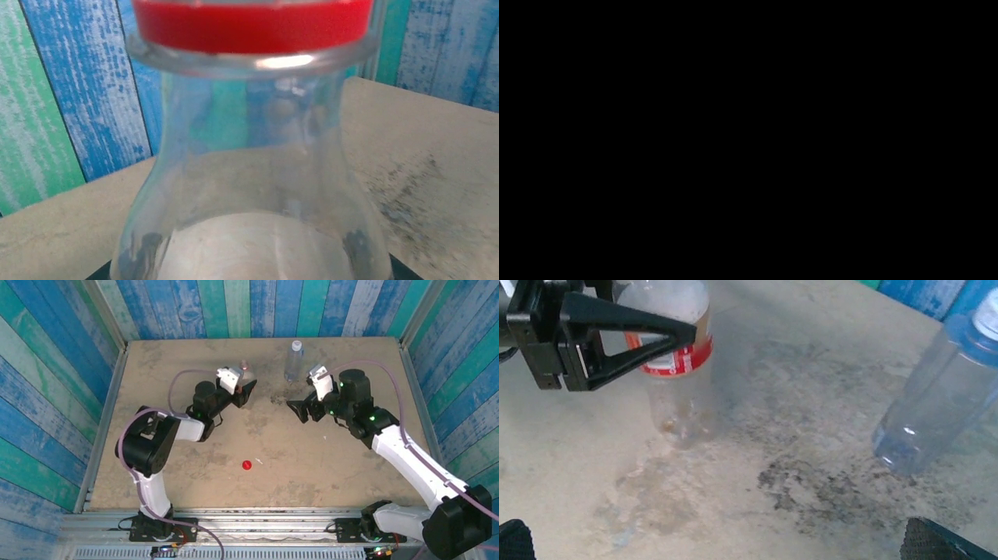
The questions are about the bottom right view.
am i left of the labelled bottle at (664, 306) No.
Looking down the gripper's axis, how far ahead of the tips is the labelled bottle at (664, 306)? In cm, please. The labelled bottle at (664, 306): 16.7 centimeters.
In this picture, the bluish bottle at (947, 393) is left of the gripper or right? Right, I think.
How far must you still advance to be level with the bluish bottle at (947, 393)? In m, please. Approx. 0.170 meters.
